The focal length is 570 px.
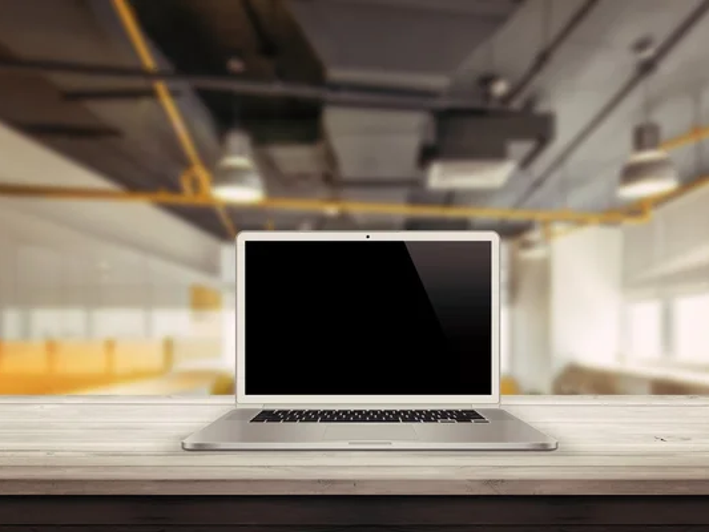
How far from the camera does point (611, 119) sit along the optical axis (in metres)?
4.15

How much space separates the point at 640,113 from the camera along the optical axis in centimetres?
407

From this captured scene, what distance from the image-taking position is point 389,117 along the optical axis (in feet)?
11.0

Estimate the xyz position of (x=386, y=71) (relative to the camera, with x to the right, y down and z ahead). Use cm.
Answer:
(15, -94, 275)

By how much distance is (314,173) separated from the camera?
512cm

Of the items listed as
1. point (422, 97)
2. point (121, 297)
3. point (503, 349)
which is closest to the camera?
point (503, 349)

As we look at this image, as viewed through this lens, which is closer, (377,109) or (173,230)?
(377,109)

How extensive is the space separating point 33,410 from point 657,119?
4.44m

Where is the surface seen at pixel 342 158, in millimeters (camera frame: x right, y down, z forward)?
(-80, -722, 3849)

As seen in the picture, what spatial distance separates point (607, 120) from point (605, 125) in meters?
0.13

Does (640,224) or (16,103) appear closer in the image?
(16,103)

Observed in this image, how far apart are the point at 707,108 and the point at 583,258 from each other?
4759 millimetres

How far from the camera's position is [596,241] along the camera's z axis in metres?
8.24

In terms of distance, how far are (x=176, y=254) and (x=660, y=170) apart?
5.66 m

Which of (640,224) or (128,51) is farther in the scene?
(640,224)

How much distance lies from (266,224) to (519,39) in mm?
4306

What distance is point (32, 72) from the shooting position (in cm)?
379

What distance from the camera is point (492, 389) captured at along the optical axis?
0.99m

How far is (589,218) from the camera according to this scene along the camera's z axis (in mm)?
6055

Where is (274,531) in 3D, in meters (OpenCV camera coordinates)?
(-0.10, 0.34, 0.74)

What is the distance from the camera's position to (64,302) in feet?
17.1

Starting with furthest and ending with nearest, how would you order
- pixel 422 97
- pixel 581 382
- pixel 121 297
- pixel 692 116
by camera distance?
pixel 581 382 > pixel 121 297 > pixel 692 116 > pixel 422 97

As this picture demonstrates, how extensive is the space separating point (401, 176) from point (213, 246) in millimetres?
3865
